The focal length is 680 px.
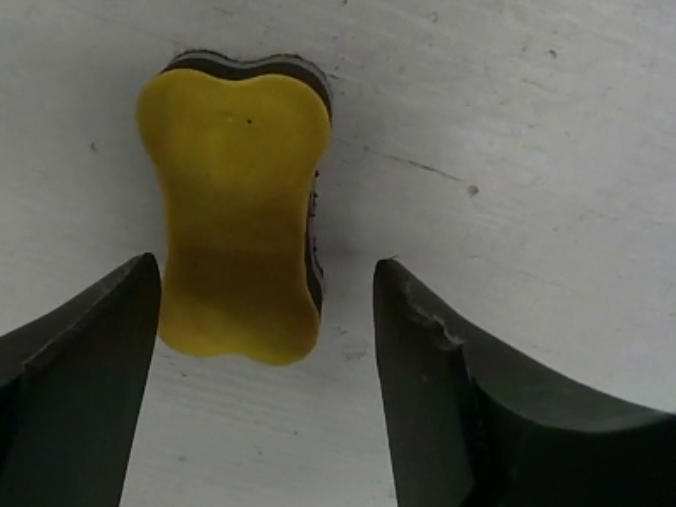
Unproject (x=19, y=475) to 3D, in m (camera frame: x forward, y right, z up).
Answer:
(0.078, -0.037, -0.026)

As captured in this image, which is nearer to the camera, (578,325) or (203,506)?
(578,325)

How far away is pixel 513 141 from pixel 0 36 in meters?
0.119

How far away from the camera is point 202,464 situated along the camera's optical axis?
0.212 meters

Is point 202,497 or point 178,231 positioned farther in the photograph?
point 202,497

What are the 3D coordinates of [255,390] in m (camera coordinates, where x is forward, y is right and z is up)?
(0.195, -0.024, -0.039)

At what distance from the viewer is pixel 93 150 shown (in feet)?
0.518

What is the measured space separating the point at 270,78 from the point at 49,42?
55 millimetres

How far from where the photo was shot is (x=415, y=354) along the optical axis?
0.102 m

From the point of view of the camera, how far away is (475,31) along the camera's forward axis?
14.1 centimetres

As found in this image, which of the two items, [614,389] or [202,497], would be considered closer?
[614,389]

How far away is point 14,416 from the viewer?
7.6 centimetres

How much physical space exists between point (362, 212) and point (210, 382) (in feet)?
0.229

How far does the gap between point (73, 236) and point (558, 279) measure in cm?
12.4

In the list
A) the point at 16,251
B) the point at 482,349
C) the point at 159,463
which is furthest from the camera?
the point at 159,463

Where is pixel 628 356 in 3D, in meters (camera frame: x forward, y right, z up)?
(0.184, 0.076, -0.027)

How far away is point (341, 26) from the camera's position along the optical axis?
141mm

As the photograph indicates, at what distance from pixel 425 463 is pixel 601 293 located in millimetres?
96

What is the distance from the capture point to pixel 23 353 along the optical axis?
92 millimetres

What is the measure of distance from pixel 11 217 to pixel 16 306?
2.9cm

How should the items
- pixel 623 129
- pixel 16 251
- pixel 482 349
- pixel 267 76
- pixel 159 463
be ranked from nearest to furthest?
pixel 482 349 → pixel 267 76 → pixel 623 129 → pixel 16 251 → pixel 159 463

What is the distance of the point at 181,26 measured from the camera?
14.2cm

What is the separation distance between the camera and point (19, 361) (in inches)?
3.46
